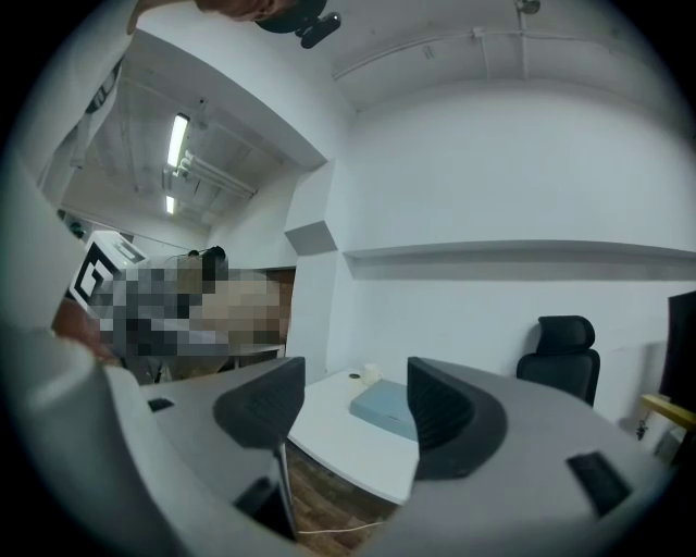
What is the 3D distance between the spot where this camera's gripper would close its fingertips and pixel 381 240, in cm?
86.3

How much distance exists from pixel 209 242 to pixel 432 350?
19.816 ft

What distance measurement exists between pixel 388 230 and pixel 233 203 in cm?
416.0

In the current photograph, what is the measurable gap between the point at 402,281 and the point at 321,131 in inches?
50.16

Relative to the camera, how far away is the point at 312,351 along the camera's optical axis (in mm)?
959

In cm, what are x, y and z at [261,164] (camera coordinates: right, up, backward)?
(-149.2, 184.5, -221.4)

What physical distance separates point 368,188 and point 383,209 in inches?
9.26

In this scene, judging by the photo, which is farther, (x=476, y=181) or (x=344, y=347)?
(x=344, y=347)

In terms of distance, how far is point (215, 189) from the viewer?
9.129 ft

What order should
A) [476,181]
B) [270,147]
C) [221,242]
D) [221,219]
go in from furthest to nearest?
1. [221,219]
2. [221,242]
3. [270,147]
4. [476,181]

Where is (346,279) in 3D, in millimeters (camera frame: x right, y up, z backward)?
(-32, -23, -1081)

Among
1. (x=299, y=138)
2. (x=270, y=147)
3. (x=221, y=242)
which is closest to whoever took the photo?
(x=299, y=138)

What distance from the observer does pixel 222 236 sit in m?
3.134

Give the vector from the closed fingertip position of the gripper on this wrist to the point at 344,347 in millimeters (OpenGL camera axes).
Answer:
(-39, -422, -919)

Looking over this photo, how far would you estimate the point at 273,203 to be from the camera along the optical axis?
191.5 centimetres

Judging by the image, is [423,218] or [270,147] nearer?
[423,218]

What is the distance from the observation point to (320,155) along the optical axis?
1.033 metres

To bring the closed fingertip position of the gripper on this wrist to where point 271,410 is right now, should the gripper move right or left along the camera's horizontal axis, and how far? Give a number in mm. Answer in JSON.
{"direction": "left", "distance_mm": 31}

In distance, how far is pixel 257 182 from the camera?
258.2 cm

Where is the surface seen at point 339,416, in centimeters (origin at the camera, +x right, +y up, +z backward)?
(-4.1, -51.1, -48.6)

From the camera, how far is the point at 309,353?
0.970m

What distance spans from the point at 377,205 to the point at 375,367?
94.9 cm

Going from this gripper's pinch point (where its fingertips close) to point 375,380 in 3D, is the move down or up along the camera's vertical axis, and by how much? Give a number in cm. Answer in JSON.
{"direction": "down", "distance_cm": 47.0}

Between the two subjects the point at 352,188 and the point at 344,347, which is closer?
the point at 344,347

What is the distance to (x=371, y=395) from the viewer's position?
21.71 inches

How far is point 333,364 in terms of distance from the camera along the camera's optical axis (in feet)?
3.064

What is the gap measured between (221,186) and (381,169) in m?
2.636
